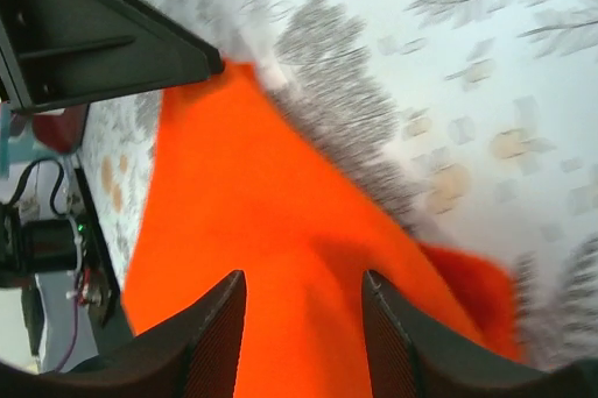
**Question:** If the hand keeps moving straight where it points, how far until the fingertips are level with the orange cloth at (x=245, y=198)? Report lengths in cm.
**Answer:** approximately 7.4 centimetres

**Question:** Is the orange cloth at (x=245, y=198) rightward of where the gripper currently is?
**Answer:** no

